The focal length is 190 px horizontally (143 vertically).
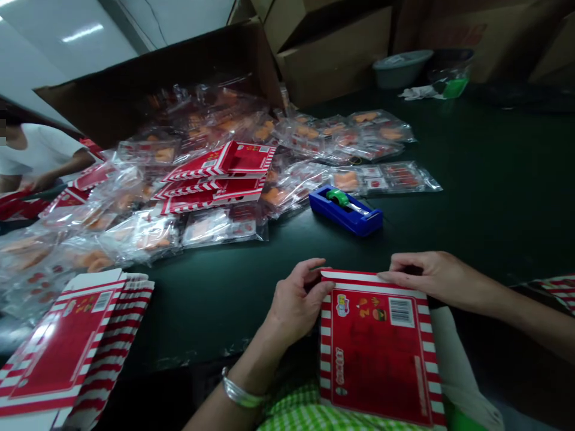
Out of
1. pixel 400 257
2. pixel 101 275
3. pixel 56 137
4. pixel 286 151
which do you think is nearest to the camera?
pixel 400 257

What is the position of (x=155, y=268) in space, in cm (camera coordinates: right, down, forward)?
(-31.5, 16.7, 42.3)

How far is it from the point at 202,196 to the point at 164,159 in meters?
0.256

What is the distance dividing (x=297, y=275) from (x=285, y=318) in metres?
0.064

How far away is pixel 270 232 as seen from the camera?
447 millimetres

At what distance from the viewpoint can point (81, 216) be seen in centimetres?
53.6

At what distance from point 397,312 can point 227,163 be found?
1.525ft

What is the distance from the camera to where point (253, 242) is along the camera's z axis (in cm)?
43.3

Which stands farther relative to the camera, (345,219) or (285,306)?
(345,219)

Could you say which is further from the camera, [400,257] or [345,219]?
[345,219]

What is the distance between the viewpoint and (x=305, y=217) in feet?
1.527

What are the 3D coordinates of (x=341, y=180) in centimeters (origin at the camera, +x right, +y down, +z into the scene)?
(13.6, -11.9, 49.8)

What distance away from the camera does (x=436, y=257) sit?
236 mm

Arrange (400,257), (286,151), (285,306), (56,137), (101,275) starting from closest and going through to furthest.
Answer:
(285,306) → (400,257) → (101,275) → (286,151) → (56,137)

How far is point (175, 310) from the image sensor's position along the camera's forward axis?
14.89 inches

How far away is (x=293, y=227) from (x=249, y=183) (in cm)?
17.6

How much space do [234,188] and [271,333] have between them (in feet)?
1.230

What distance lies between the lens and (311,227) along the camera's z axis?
1.453 ft

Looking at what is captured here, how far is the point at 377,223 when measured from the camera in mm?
373

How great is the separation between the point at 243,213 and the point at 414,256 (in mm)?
341

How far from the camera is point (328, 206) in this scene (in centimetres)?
39.3

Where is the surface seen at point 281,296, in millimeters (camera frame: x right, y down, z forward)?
(-8, 137, 244)

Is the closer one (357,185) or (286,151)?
(357,185)
